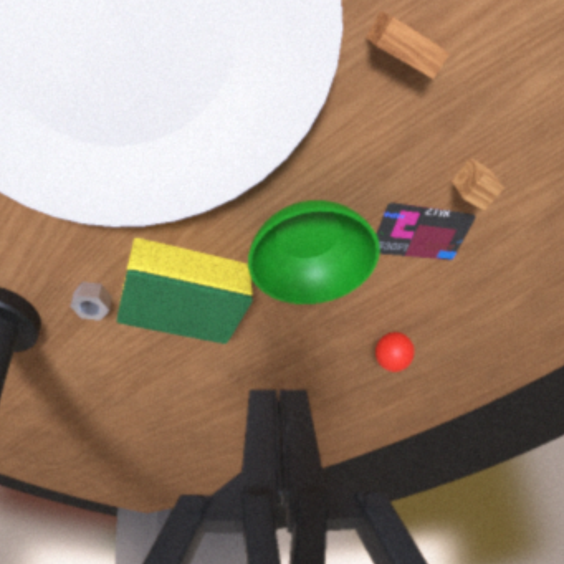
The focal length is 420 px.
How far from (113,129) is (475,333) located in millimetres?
438

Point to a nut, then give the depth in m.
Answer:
(95, 295), 0.339 m

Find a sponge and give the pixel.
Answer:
(184, 291)

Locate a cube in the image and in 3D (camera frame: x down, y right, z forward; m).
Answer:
(477, 184), at (-0.071, 0.142, 0.278)

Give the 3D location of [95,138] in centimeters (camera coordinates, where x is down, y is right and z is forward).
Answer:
(-9.6, -12.0, 24.5)

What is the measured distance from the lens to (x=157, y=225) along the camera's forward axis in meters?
0.311

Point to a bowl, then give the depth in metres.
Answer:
(313, 252), 0.343 metres

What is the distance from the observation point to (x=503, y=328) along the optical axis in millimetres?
468

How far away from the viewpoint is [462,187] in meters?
0.292

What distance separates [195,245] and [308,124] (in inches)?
5.52

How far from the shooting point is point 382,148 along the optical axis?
0.280 meters

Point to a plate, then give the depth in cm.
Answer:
[124,27], 19.6 cm

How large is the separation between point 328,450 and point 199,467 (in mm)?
245

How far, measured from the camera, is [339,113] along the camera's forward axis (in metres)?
0.258

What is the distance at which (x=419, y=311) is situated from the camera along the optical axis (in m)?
0.425

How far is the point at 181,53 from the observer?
0.214 meters

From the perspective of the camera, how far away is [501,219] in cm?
33.8

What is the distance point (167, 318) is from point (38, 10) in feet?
0.807

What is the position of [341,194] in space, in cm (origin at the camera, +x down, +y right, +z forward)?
(-6.5, 4.5, 30.7)

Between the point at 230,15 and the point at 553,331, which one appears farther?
the point at 553,331

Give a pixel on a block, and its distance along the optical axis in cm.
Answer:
(407, 45), 20.6 cm
